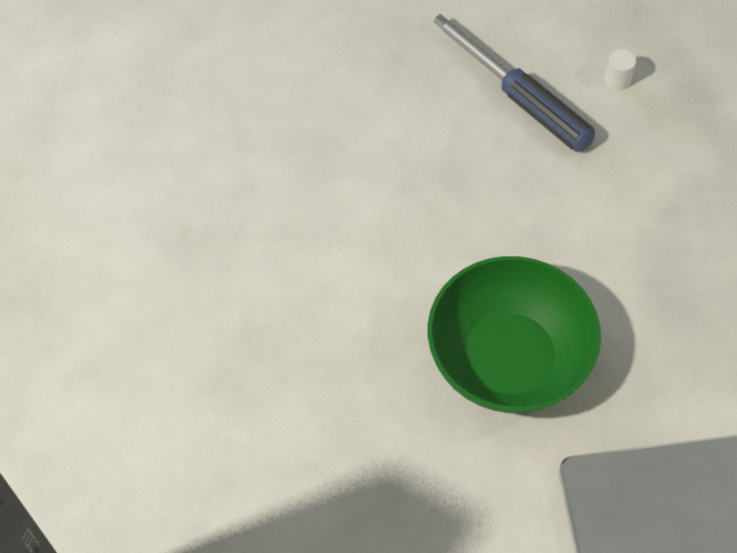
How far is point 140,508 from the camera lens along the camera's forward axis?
2.783ft

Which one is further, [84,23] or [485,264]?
[84,23]

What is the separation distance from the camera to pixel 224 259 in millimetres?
933

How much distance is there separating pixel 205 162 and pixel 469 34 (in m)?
0.222

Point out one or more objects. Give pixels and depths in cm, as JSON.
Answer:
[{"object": "bowl", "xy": [514, 334], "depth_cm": 89.7}]

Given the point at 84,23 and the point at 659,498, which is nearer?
the point at 659,498

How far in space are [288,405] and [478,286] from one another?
0.147m

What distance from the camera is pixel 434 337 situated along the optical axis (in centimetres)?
87.0

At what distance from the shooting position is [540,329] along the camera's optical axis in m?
0.899

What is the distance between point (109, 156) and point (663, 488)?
1.470 feet

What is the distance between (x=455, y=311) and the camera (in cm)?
89.3

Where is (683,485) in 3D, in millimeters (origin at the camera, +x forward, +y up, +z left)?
(837, -128, -193)

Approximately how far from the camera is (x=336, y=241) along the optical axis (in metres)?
0.939

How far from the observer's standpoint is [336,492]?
33.50 inches

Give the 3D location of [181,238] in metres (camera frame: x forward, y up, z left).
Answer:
(0.942, 0.026, 0.129)

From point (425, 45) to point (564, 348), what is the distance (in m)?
0.270

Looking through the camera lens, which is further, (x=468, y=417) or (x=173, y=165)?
(x=173, y=165)

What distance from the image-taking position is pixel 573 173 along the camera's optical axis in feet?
3.157
